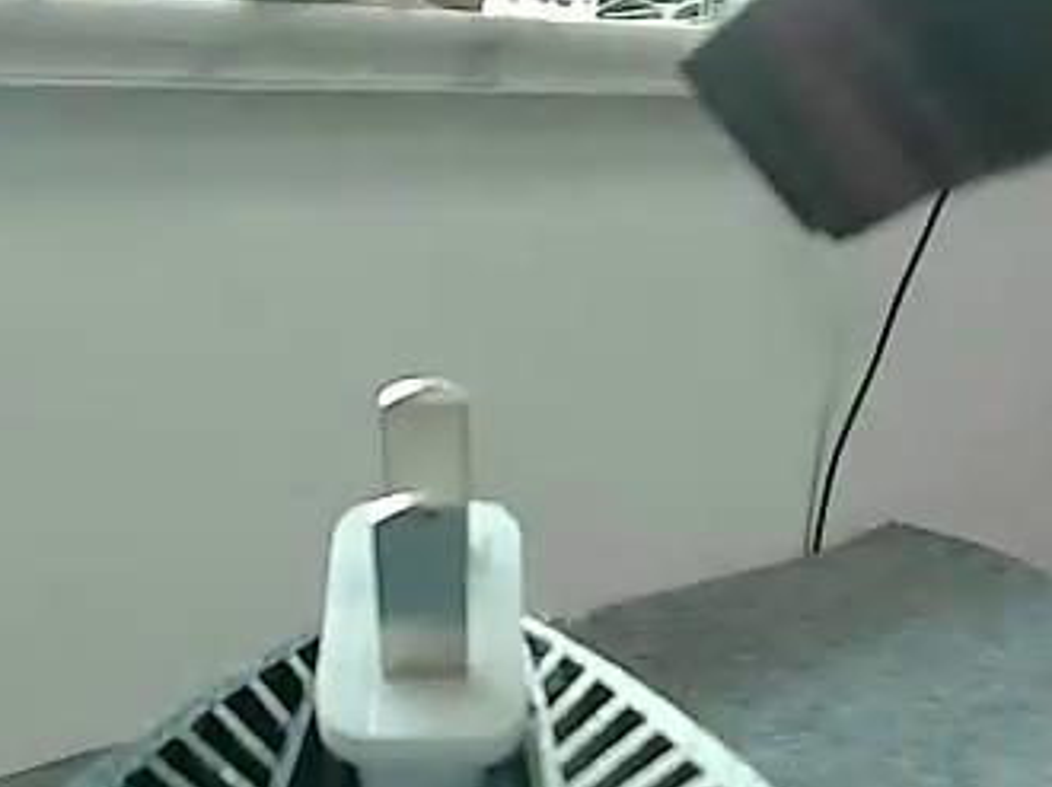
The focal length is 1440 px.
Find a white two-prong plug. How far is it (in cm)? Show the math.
Location: (425, 651)
Endpoints: (317, 665), (527, 665)
Span in pixels = 527 − 317 = 210 px
Physical span ≈ 1.7 cm
Depth = focal length × physical span / span in pixels = 1440 × 1.7 / 210 = 11.7 cm
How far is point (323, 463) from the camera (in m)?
0.57
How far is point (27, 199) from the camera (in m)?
0.48
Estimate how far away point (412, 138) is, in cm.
55.8
